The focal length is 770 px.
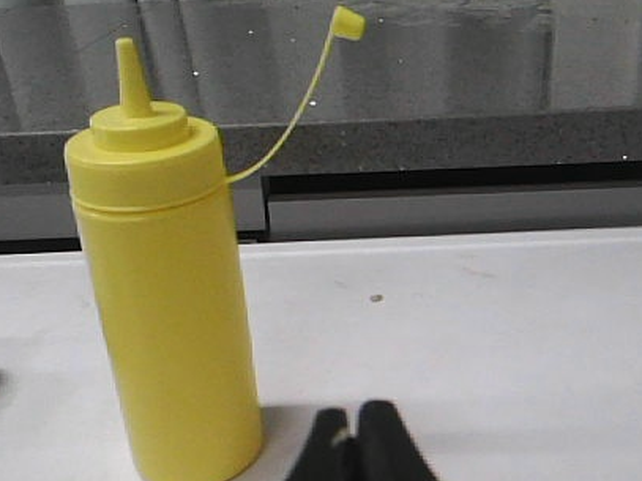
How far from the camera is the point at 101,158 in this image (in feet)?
0.980

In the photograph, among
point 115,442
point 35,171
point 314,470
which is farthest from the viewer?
point 35,171

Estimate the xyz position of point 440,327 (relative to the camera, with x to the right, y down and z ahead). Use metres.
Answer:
(0.075, 0.054, 0.480)

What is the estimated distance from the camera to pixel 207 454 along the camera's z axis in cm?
35.5

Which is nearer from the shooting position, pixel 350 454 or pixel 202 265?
pixel 350 454

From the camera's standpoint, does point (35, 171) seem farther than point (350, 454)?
Yes

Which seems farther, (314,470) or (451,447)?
(451,447)

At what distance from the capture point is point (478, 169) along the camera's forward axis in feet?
1.971

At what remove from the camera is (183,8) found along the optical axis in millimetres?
1058

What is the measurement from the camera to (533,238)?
57.9cm

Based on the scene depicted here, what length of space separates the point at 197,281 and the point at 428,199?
12.07 inches

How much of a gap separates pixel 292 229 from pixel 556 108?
218mm

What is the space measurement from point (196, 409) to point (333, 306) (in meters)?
0.183

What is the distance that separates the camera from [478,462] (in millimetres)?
368

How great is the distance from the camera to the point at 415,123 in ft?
1.805

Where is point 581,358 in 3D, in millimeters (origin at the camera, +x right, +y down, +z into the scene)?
(148, 67, 436)

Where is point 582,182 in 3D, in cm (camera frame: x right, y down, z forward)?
(20.3, -4.5, 59.7)

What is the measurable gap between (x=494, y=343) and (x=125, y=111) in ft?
0.848

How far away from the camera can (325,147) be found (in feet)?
1.847

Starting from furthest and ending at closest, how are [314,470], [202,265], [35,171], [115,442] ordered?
1. [35,171]
2. [115,442]
3. [202,265]
4. [314,470]

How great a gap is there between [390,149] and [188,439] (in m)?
0.283

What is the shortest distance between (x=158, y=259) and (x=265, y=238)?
31.2cm

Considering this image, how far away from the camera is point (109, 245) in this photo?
12.13 inches
